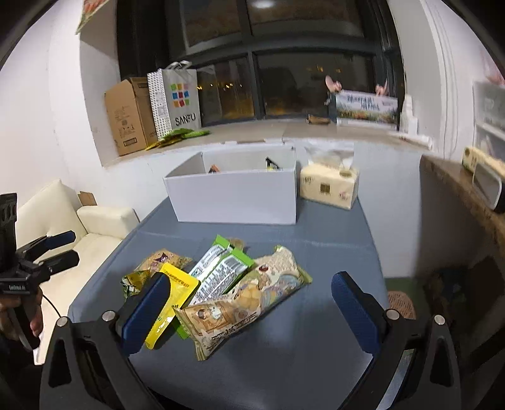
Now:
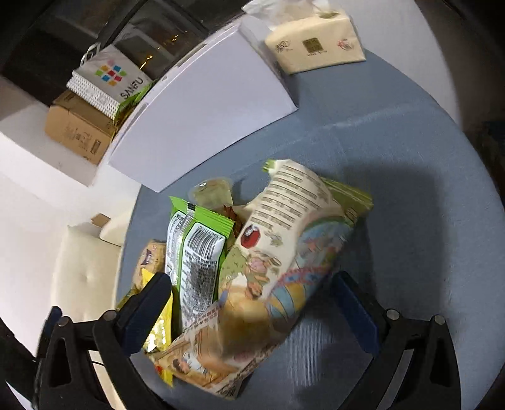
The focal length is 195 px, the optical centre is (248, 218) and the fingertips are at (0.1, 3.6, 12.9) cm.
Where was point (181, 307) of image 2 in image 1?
[196, 293]
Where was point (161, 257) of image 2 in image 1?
[177, 262]
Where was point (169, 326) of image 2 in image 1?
[182, 300]
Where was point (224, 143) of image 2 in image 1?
[240, 219]
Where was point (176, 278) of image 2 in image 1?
[203, 276]
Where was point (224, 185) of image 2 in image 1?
[242, 245]
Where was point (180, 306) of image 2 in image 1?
[197, 291]
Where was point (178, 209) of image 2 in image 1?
[219, 244]
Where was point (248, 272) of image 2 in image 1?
[260, 279]
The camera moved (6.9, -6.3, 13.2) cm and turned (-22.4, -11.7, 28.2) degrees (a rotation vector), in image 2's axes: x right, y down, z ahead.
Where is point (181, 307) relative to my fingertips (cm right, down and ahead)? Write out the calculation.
Same point in image 1: (196, 293)
Lens distortion: noticeable, but triangulation still works here
With the camera's turn undone = (196, 293) rotated by (22.4, 11.7, -28.2) degrees = (258, 220)
Disparity in y = 220 − 307 = -87 px
Pixels from centre = 220 − 218 = 2 px
Depth = (focal length × move down − pixels from centre × move ahead) ÷ disparity = (195 × (-6.3) − 2 × 13.2) ÷ (-87) = (-1228.5 − 26.4) ÷ (-87) = -1254.9 ÷ (-87) = 14.4 cm
Right of the camera ≈ -5.7 cm
Down from the camera ≈ 7.4 cm
From the fingertips = (right, down, depth) − fingertips = (-5.7, 7.4, 14.4) − (0.1, 3.6, 12.9) = (-5.8, 3.8, 1.5) cm
Is that point where the fingertips would close? no
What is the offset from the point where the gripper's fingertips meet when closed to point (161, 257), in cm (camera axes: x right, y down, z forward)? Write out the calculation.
Same point in image 1: (177, 262)
Lens distortion: too large to triangulate
Estimated depth ≈ 21.7 cm
Right of the camera ≈ -10.7 cm
Down from the camera ≈ 4.7 cm
From the fingertips = (right, down, depth) − fingertips = (-10.7, 4.7, 21.7) − (0.1, 3.6, 12.9) = (-10.8, 1.1, 8.8) cm
Is that point where the fingertips would close? no
